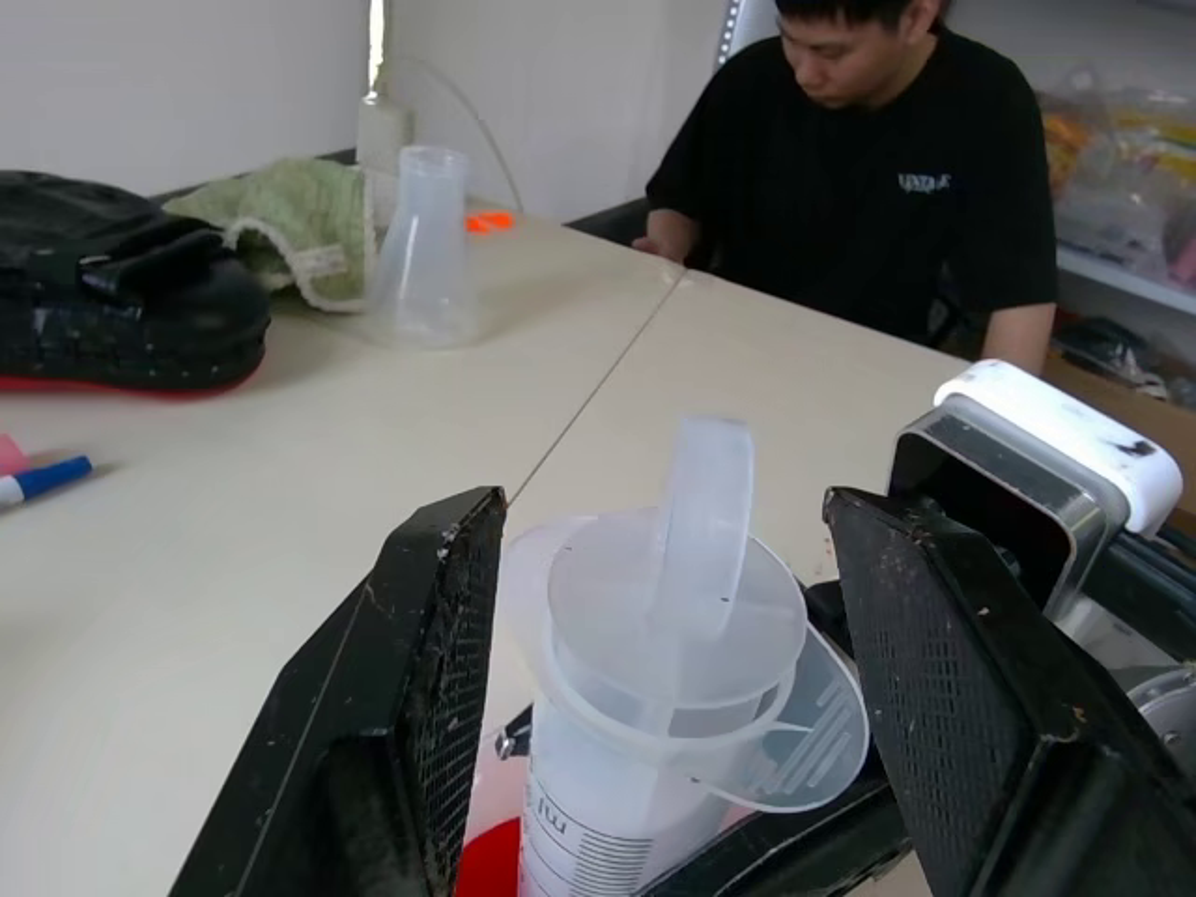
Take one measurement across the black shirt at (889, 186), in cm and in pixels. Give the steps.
Real size ≈ 53.2 cm
Edge pixels: (651, 200), (1046, 178)
Size in pixels = √((1046 - 651)² + (200 - 178)²) = 396 px
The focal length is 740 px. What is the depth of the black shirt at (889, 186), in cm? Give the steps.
Depth = focal length · real size / size in pixels = 740 · 53.2 / 396 = 99.4 cm
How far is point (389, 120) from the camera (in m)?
0.727
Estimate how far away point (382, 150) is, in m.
0.745
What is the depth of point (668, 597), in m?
0.110
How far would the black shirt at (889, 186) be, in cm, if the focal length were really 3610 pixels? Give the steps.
Depth = focal length · real size / size in pixels = 3610 · 53.2 / 396 = 485.0 cm
